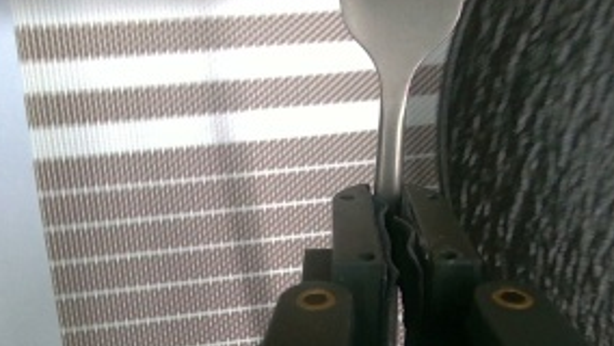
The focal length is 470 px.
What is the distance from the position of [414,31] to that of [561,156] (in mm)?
111

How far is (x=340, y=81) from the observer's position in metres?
0.179

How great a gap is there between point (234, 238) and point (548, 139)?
4.91 inches

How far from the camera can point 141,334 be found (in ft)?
0.596

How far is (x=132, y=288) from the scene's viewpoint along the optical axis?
7.08 inches

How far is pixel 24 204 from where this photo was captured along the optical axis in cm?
17.4

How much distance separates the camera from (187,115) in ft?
0.577

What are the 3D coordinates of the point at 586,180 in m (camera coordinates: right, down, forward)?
(0.110, 0.003, 0.176)

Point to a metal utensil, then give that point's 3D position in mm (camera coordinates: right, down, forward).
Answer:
(401, 9), at (19, -33, 96)

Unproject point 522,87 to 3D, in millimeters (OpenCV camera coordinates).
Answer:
(78, -31, 165)

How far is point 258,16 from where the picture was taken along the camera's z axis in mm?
175

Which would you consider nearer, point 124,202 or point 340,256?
point 340,256

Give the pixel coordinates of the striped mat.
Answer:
(199, 204)

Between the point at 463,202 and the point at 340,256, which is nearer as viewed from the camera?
the point at 340,256

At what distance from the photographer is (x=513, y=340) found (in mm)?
59

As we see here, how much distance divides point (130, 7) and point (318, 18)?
66mm

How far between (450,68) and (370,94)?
0.118 ft

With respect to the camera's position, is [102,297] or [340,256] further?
[102,297]

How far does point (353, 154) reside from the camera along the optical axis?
0.182 meters
